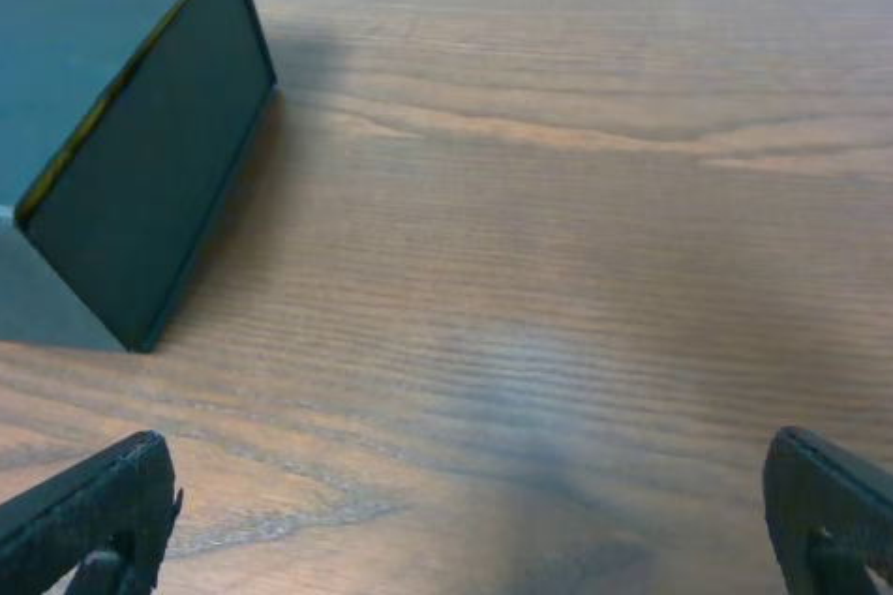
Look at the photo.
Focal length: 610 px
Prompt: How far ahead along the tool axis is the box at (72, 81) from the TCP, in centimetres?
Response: 14.3 centimetres

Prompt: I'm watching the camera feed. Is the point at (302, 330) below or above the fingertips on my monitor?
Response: Above

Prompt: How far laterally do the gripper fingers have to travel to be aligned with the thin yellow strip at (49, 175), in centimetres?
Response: 12.6 centimetres to the left

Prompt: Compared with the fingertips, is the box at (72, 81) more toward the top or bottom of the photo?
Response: Top

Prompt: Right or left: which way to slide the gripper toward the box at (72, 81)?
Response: Left

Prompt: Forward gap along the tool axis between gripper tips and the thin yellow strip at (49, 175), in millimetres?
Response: 105 millimetres

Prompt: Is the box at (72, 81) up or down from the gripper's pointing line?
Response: Up

